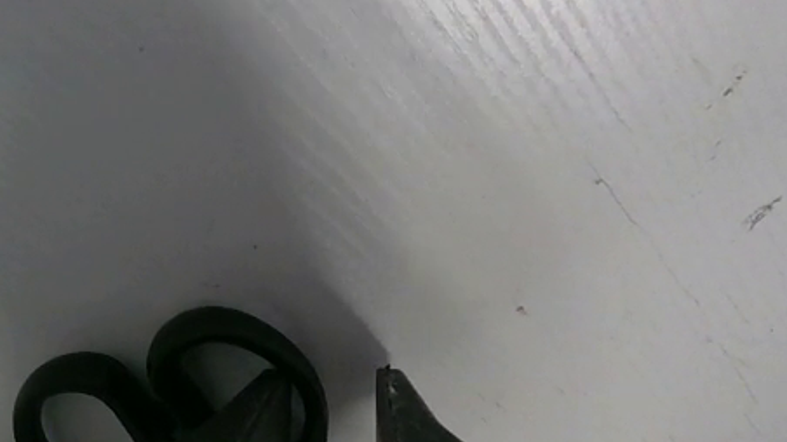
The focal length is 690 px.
(1) can u tell if the black-handled scissors located at x=157, y=416 is left or right of gripper
Solution: left
(2) i need the depth for the black-handled scissors located at x=157, y=416
Report lengths in centimeters. Round it.
Solution: 15
